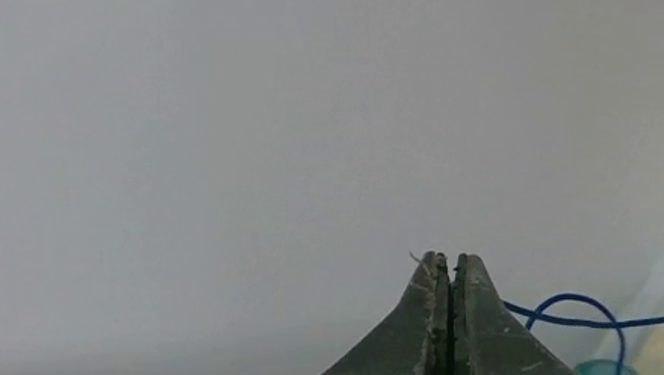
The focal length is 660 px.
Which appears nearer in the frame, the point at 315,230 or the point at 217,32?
the point at 217,32

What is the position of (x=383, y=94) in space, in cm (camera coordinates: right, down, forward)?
(4.4, -7.7, 54.1)

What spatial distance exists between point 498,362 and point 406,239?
517mm

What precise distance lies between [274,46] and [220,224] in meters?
0.156

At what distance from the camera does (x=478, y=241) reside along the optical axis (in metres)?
0.606

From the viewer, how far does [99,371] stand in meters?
0.608

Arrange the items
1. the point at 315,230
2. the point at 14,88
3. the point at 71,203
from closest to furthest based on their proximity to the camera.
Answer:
the point at 14,88
the point at 71,203
the point at 315,230

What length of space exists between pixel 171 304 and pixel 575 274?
383mm

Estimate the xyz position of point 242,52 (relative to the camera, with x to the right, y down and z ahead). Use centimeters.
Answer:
(-6.5, -10.3, 51.7)

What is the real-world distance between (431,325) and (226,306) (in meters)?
0.521

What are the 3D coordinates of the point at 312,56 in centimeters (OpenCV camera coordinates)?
(-1.4, -10.2, 52.3)

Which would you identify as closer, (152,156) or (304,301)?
(152,156)

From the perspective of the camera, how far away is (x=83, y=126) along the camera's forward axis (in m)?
0.525

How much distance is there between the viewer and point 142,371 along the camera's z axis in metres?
0.614

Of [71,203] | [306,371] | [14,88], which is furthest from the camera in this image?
[306,371]

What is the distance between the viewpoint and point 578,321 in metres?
0.660

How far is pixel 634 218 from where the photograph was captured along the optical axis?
0.615 meters

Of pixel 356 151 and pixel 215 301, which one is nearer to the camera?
pixel 356 151

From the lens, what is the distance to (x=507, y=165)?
1.892 ft

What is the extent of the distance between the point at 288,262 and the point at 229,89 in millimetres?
161

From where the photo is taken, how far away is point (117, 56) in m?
0.509

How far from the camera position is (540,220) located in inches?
23.79

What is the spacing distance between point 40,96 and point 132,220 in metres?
0.114
